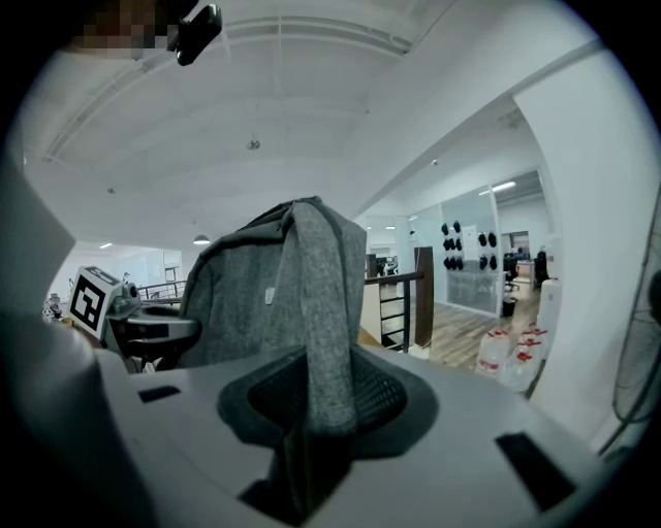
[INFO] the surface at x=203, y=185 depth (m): 3.12
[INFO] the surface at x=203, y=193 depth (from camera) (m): 3.45
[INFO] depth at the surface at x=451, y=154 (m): 2.17
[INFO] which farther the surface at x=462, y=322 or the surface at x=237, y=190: surface at x=237, y=190
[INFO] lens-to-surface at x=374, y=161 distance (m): 2.01
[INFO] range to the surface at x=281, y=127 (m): 2.14
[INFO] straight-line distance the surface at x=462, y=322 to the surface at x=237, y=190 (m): 6.14
